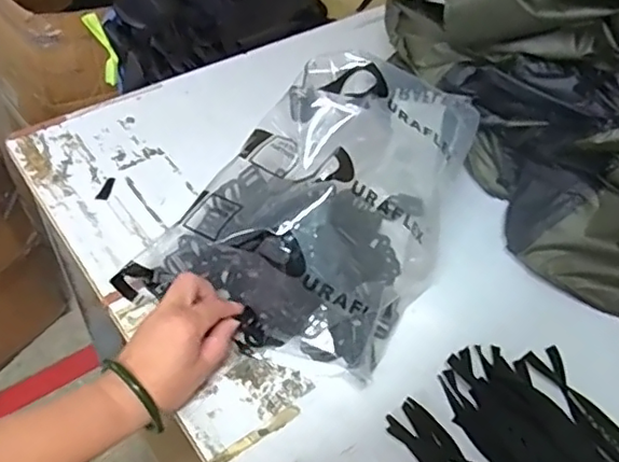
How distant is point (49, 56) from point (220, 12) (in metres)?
0.383

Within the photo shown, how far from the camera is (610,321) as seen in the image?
0.595 meters

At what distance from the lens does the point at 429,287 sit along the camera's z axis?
1.991ft

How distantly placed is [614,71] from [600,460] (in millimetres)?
375

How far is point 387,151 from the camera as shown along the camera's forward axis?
62.9cm

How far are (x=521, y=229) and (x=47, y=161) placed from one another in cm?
52.1

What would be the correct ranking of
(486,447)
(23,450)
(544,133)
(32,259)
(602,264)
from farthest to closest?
(32,259) > (544,133) > (602,264) > (486,447) > (23,450)

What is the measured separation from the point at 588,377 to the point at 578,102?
0.273 m

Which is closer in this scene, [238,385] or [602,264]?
[238,385]

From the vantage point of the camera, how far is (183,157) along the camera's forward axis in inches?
27.43

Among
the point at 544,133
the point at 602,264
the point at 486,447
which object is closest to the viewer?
the point at 486,447

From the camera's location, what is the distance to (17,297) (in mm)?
1165

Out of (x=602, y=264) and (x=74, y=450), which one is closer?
(x=74, y=450)

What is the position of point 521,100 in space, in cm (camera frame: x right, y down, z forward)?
(22.7, -14.0, 64.2)

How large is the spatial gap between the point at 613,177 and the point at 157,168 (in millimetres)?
490

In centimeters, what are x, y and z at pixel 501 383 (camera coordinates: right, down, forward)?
(17.2, 13.7, 53.6)

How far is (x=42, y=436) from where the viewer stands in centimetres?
40.3

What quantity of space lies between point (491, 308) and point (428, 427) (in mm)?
154

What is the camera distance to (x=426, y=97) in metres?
0.618

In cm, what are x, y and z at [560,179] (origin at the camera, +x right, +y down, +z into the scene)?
(25.4, -5.2, 60.8)

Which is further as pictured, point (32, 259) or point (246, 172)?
point (32, 259)

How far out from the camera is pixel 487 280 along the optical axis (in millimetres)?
618

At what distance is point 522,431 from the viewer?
51.1cm
